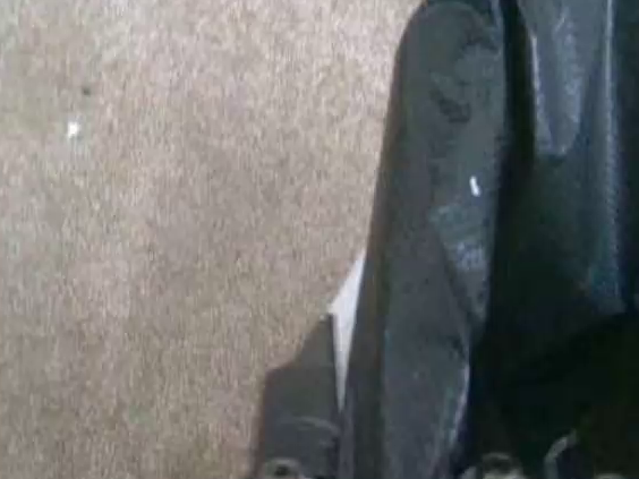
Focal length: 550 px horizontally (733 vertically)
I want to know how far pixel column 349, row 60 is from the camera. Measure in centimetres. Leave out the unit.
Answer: 44.0
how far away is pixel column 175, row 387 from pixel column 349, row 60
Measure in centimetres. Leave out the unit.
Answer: 23.2
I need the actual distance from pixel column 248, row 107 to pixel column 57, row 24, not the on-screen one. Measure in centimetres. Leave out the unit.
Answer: 12.7
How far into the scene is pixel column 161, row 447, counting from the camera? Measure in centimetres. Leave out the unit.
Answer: 31.5
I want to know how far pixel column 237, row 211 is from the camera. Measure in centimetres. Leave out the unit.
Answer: 37.2
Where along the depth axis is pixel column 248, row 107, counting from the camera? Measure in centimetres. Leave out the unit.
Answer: 39.7
